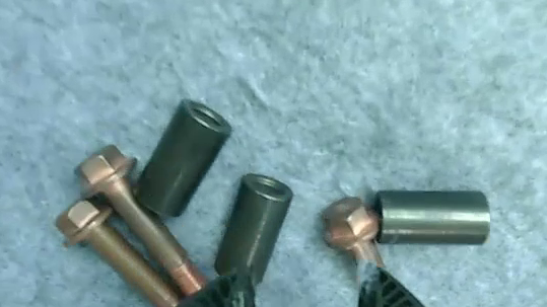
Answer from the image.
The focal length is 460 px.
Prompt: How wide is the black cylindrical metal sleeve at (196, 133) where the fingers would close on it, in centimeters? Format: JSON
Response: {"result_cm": 1.7}

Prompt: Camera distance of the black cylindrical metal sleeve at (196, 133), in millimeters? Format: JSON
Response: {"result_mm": 137}

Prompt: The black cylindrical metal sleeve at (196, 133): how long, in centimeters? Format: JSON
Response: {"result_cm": 3.7}

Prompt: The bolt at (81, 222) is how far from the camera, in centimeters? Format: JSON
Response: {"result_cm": 14.7}

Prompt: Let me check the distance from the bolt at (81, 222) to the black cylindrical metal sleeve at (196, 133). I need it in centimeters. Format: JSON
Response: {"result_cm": 4.9}

